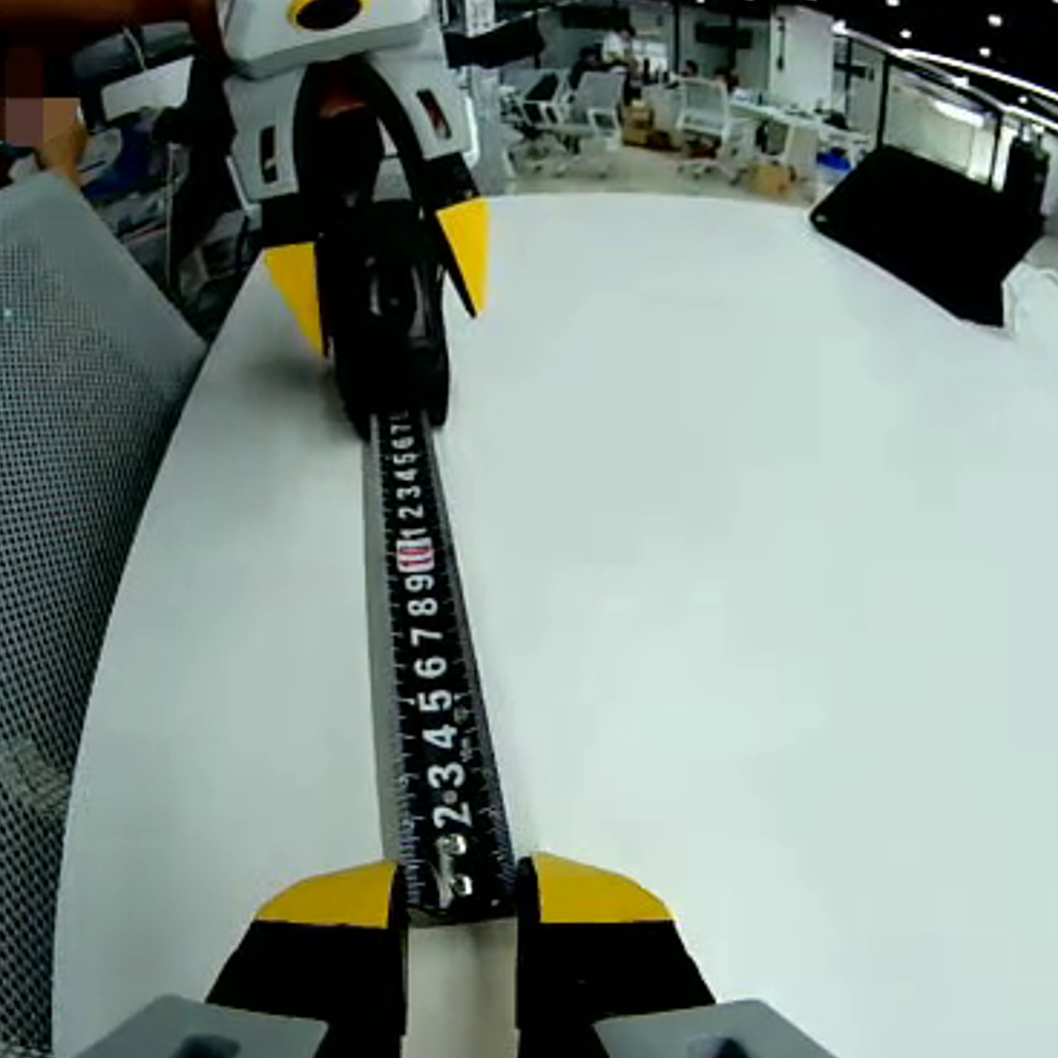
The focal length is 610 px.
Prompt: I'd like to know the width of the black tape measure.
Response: 0.9 inches.

